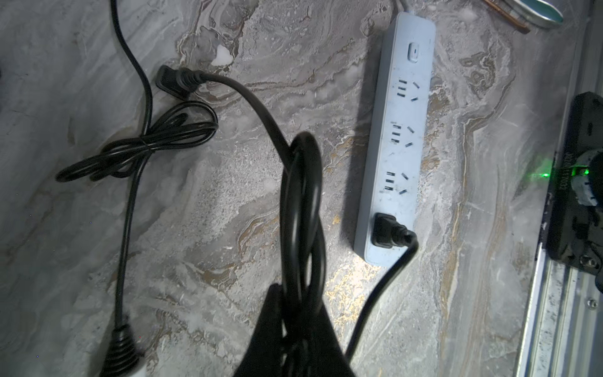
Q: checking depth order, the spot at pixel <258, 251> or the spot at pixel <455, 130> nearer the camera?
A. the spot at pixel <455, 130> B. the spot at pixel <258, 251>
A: B
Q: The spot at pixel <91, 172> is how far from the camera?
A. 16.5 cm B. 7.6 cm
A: A
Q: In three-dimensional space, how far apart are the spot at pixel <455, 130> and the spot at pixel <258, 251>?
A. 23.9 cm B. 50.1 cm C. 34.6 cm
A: A
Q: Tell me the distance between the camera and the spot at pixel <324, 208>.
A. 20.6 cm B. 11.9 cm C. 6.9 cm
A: A
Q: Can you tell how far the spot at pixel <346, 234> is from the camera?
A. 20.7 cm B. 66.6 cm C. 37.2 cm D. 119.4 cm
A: A
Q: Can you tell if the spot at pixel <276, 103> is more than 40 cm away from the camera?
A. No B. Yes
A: A
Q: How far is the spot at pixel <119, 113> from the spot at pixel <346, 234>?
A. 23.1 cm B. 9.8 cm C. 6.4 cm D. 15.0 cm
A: A
